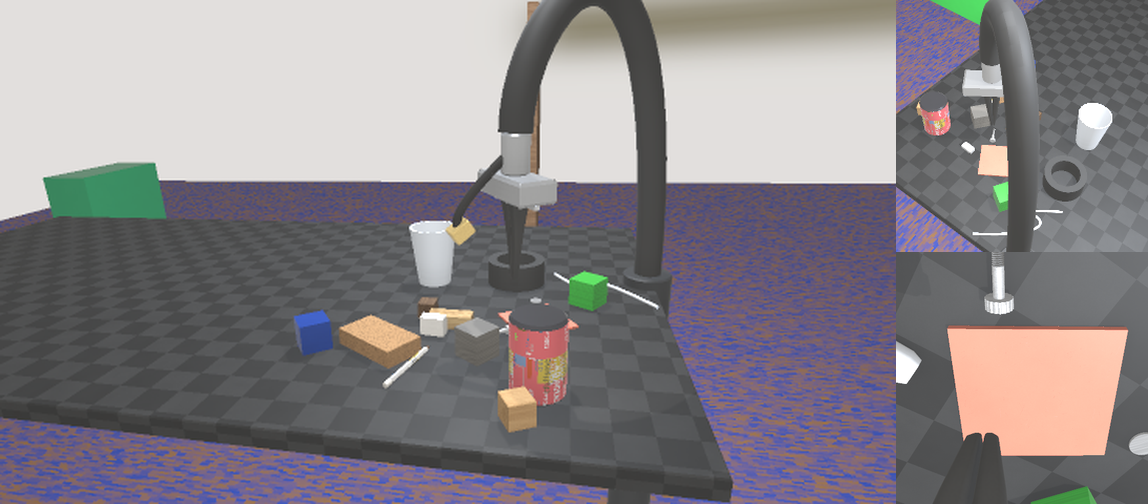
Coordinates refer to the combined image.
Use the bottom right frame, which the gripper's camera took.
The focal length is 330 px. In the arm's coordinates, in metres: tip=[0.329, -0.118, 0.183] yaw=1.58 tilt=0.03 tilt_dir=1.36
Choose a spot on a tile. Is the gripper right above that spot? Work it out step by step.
Tile: at (1038, 385)
Spot straight below the gripper: (1003, 318)
Error right in the image: about 0.019 m
Error up in the image: about -0.042 m
Image right, in the arm's axes = (cos(yaw), sin(yaw)) = (cos(1.58), sin(1.58)) = (-0.009, 1.000)
Image up, in the arm's axes = (-sin(yaw), cos(yaw)) = (-1.000, -0.009)
Move = error right * image right + error up * image up = 0.019 * (-0.009, 1.000) + (-0.042) * (-1.000, -0.009) = (0.042, 0.019) m
Goal = tip + move = (0.329, -0.118) + (0.042, 0.019) = (0.371, -0.099) m
Distance to move = sqrt(0.042^2 + 0.019^2) = 0.046 m
Lined up (within 0.02 m)? 0.046 >= 0.02, so no
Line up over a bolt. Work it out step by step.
Bolt: at (998, 297)
Spot straight below the gripper: (1003, 318)
Error right in the image: about 0.000 m
Error up in the image: about 0.015 m
Image right, in the arm's axes = (cos(yaw), sin(yaw)) = (cos(1.58), sin(1.58)) = (-0.009, 1.000)
Image up, in the arm's axes = (-sin(yaw), cos(yaw)) = (-1.000, -0.009)
Move = error right * image right + error up * image up = 0.000 * (-0.009, 1.000) + 0.015 * (-1.000, -0.009) = (-0.015, 0.000) m
Goal = tip + move = (0.329, -0.118) + (-0.015, 0.000) = (0.314, -0.118) m
Distance to move = sqrt((-0.015)^2 + 0.000^2) = 0.015 m
Lined up already (within 0.02 m)? 0.015 < 0.02, so yes
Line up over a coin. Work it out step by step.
Coin: at (1143, 443)
Spot straight below the gripper: (1003, 318)
Error right in the image: about 0.090 m
Error up in the image: about -0.095 m
Image right, in the arm's axes = (cos(yaw), sin(yaw)) = (cos(1.58), sin(1.58)) = (-0.009, 1.000)
Image up, in the arm's axes = (-sin(yaw), cos(yaw)) = (-1.000, -0.009)
Move = error right * image right + error up * image up = 0.090 * (-0.009, 1.000) + (-0.095) * (-1.000, -0.009) = (0.094, 0.091) m
Goal = tip + move = (0.329, -0.118) + (0.094, 0.091) = (0.423, -0.027) m
Distance to move = sqrt(0.094^2 + 0.091^2) = 0.131 m
Lined up already (within 0.02 m)? 0.131 >= 0.02, so no
